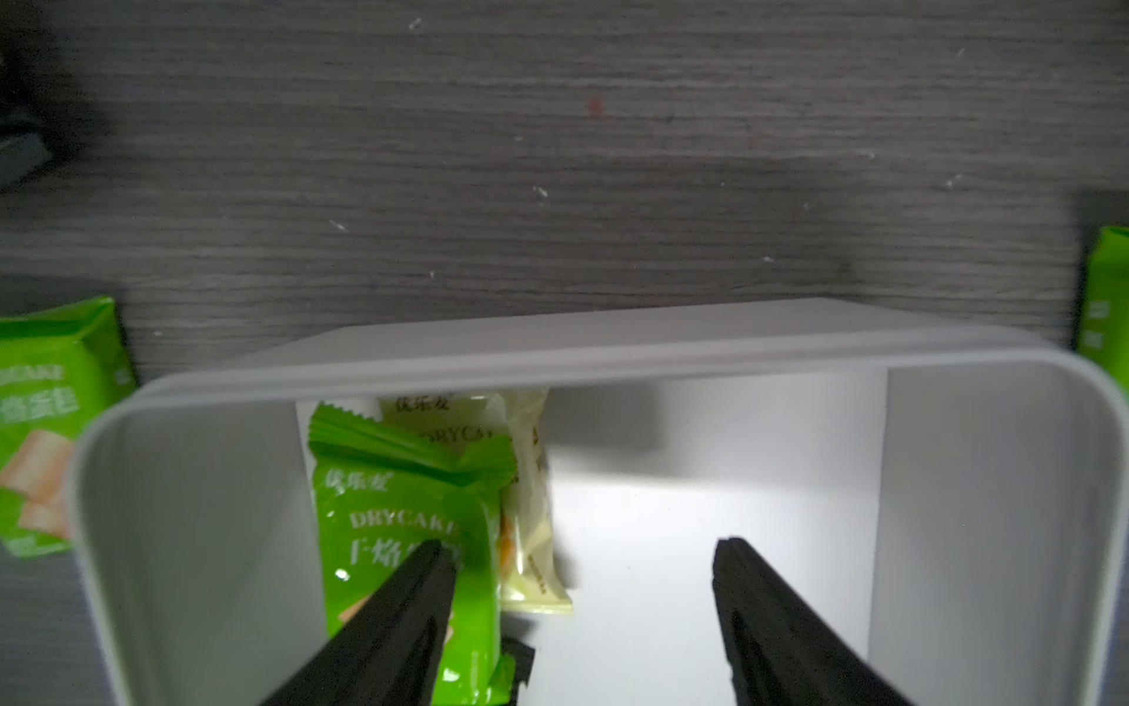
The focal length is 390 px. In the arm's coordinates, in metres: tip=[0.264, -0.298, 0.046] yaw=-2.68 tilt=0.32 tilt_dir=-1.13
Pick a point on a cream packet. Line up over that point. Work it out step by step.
Cream packet: pixel (527, 538)
Where the gripper would land: (569, 496)
Gap right in the image ≈ -0.013 m
Gap up in the image ≈ -0.005 m
Image right, in the arm's axes = (cos(yaw), sin(yaw)) = (cos(-2.68), sin(-2.68)) = (-0.895, -0.445)
Image up, in the arm's axes = (-sin(yaw), cos(yaw)) = (0.445, -0.895)
Move = gap right × image right + gap up × image up = -0.013 × (-0.895, -0.445) + (-0.005) × (0.445, -0.895) = (0.009, 0.010) m
Target = tip + move = (0.264, -0.298) + (0.009, 0.010) = (0.273, -0.288) m
Distance to move = √(0.009² + 0.010²) = 0.013 m
Already lined up (within 0.02 m)? 0.013 < 0.02, so yes
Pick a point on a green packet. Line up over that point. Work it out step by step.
Green packet: pixel (403, 519)
Where the gripper would land: (569, 496)
Gap right in the image ≈ -0.040 m
Gap up in the image ≈ 0.011 m (measured parallel to the ground, though from here the point appears below the landing spot)
Image right, in the arm's axes = (cos(yaw), sin(yaw)) = (cos(-2.68), sin(-2.68)) = (-0.895, -0.445)
Image up, in the arm's axes = (-sin(yaw), cos(yaw)) = (0.445, -0.895)
Move = gap right × image right + gap up × image up = -0.040 × (-0.895, -0.445) + 0.011 × (0.445, -0.895) = (0.041, 0.008) m
Target = tip + move = (0.264, -0.298) + (0.041, 0.008) = (0.305, -0.290) m
Distance to move = √(0.041² + 0.008²) = 0.042 m
Already lined up (within 0.02 m)? 0.042 ≥ 0.02, so no
